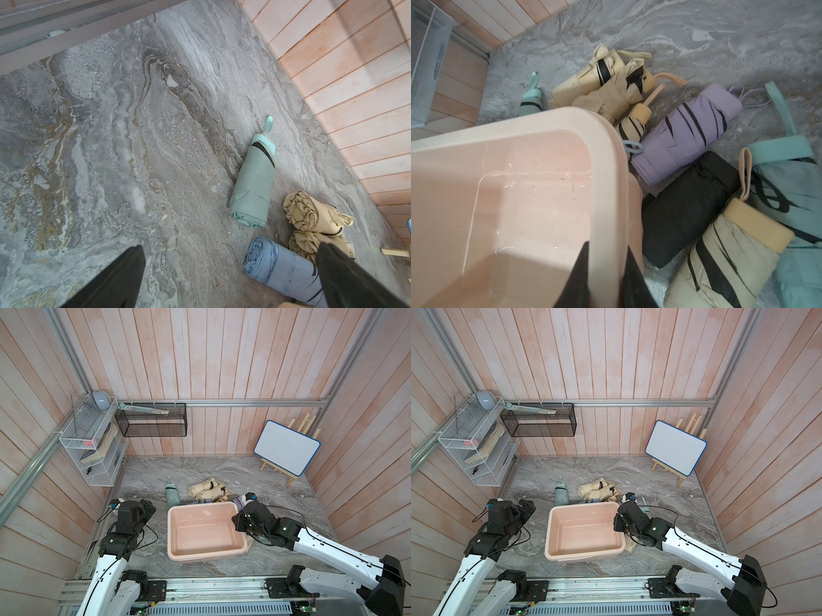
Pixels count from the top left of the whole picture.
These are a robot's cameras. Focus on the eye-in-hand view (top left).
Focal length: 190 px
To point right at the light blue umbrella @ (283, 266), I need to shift 7.8cm right and 18.4cm down.
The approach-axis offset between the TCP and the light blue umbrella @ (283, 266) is 10.7cm.
